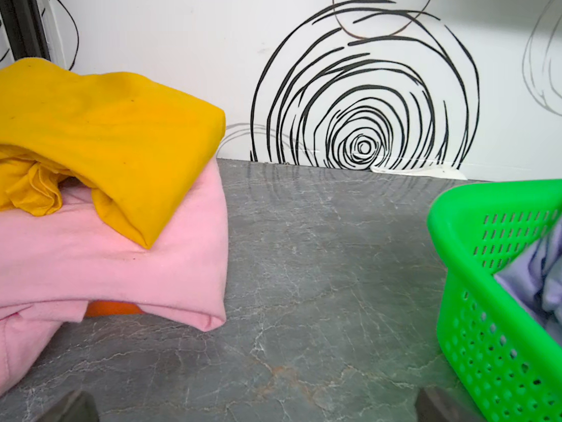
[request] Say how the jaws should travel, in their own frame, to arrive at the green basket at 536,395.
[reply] right 14 centimeters, down 6 centimeters, forward 5 centimeters
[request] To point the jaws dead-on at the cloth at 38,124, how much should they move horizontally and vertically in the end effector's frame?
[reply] left 14 centimeters, up 3 centimeters
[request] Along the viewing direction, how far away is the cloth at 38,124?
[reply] about 23 centimeters
